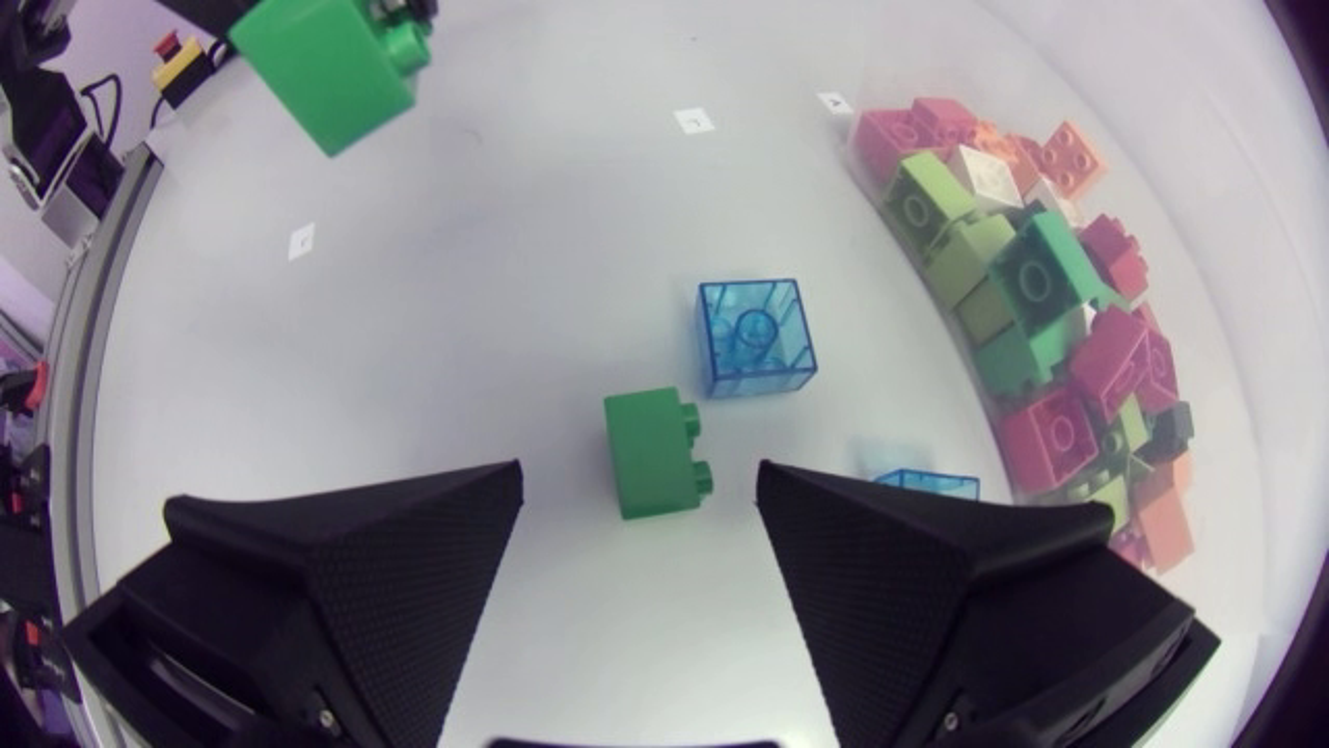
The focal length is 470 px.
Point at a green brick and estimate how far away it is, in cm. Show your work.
Position in the image: (661, 481)
Endpoints: (647, 392), (669, 512)
Size in the image = √((669 − 647)² + (512 − 392)²) = 122 px
True size ≈ 3.1 cm
Distance = focal length × true size / size in the image = 470 × 3.1 / 122 = 11.9 cm
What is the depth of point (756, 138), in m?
0.20
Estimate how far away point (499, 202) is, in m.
0.18
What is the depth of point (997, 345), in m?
0.13
